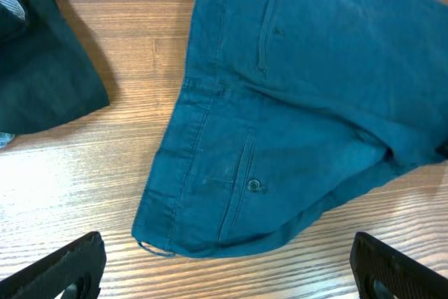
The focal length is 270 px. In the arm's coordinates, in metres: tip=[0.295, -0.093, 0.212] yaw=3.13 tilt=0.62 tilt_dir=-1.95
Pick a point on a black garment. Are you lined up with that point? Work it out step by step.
Black garment: at (35, 87)
Where the gripper would land, going straight down: (181, 201)
Offset right in the picture ~ -0.137 m
Offset up in the picture ~ 0.105 m
Picture right, in the arm's axes = (cos(yaw), sin(yaw)) = (cos(3.13), sin(3.13)) = (-1.000, 0.012)
Picture up, in the arm's axes = (-sin(yaw), cos(yaw)) = (-0.012, -1.000)
Move = offset right * picture right + offset up * picture up = -0.137 * (-1.000, 0.012) + 0.105 * (-0.012, -1.000) = (0.136, -0.107) m
Goal = tip + move = (0.295, -0.093) + (0.136, -0.107) = (0.431, -0.200) m
Distance to move = sqrt(0.136**2 + (-0.107)**2) = 0.173 m
Lined up (within 0.02 m)? 0.173 >= 0.02, so no
